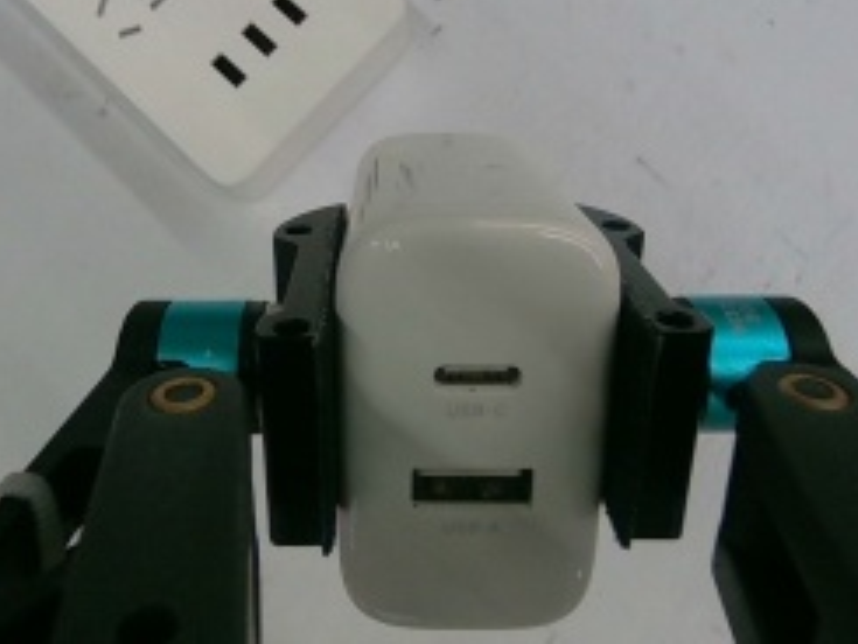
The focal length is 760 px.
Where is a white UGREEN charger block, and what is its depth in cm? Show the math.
Position in the image: (478, 288)
Opposite edges: (344, 383), (604, 383)
Span in pixels = 604 - 344 = 260 px
Physical span ≈ 2.8 cm
Depth = focal length * physical span / span in pixels = 760 * 2.8 / 260 = 8.2 cm
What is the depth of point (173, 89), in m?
0.246
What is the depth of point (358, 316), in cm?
8.1
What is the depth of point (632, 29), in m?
0.269
